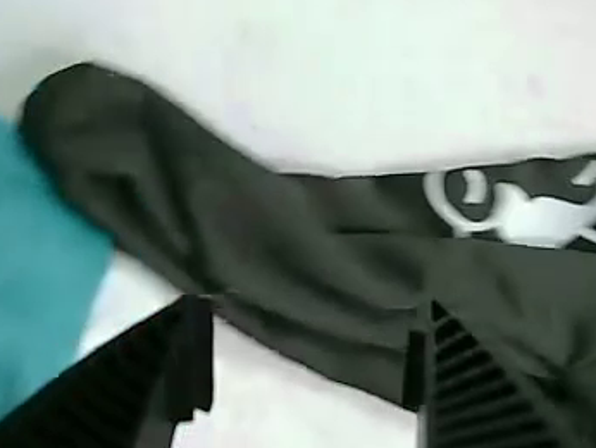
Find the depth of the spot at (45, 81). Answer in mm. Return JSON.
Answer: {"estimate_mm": 235}
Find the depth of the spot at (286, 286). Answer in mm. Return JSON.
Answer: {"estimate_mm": 248}
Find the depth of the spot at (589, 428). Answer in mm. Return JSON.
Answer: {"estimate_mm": 262}
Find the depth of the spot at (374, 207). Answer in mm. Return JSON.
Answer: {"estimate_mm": 259}
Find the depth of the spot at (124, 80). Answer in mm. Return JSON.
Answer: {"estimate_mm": 238}
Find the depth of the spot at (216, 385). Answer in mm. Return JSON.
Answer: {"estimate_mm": 280}
